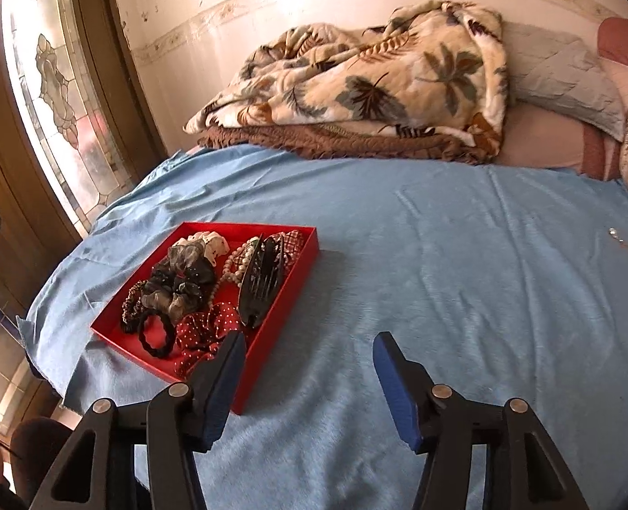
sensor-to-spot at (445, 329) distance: 0.244 m
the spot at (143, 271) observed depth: 0.350 m
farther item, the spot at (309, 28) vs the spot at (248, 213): the spot at (309, 28)
